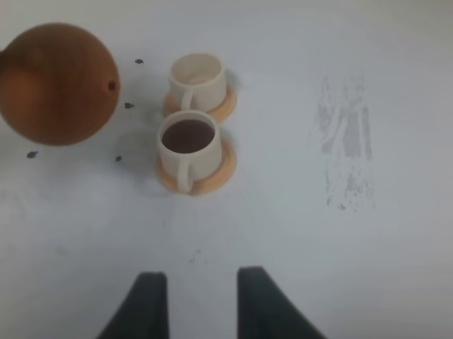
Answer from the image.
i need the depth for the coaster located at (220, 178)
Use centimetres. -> The coaster located at (220, 178) sits about 44.4cm away.
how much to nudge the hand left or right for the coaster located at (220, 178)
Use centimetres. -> Maybe 3.3cm right.
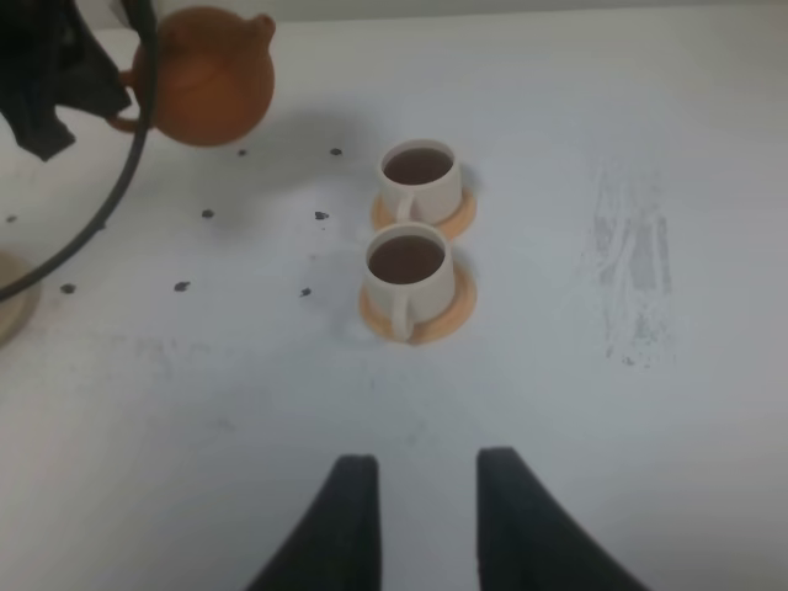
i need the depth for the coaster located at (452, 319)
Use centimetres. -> The coaster located at (452, 319) sits about 44.5cm away.
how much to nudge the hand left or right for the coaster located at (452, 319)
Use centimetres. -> Maybe 3.3cm right.
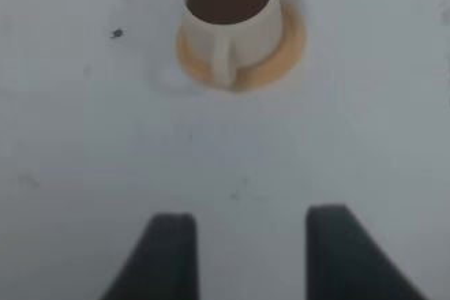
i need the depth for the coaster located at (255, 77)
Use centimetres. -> The coaster located at (255, 77) sits about 44.3cm away.
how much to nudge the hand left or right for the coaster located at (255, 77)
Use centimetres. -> Maybe 2.1cm right.
